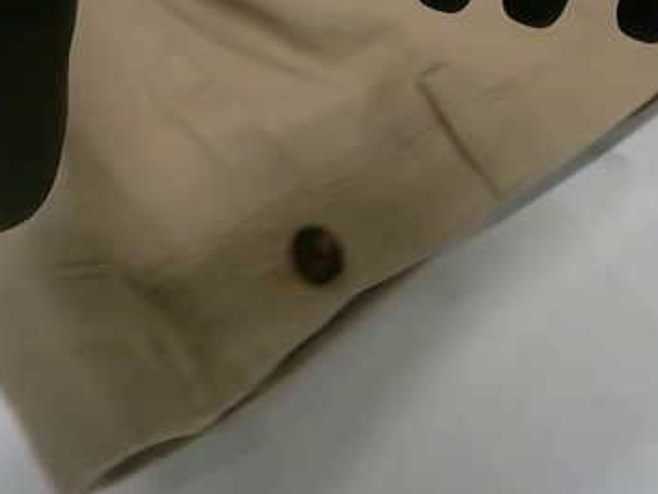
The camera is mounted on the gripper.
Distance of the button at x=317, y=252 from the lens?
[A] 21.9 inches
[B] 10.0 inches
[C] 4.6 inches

[B]

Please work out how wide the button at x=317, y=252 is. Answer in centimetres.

1.8 centimetres

